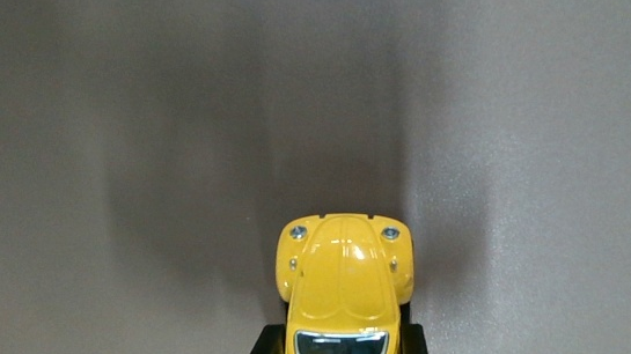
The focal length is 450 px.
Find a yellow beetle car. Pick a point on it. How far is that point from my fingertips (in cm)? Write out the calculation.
Where the fingertips would meet: at (343, 345), depth ≈ 16.4 cm
Yellow beetle car: at (343, 264), depth ≈ 13.8 cm
Ahead = object depth - fingertip depth = 13.8 - 16.4 = -2.6 cm
Right of the fingertips ≈ 0.2 cm
Down from the fingertips ≈ -3.4 cm
Straight-line distance = √(ahead² + right² + down²) = √((-2.6)² + 0.2² + (-3.4)²) = 4.3 cm
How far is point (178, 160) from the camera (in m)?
0.165
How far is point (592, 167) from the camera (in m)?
0.161
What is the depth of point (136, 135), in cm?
16.4
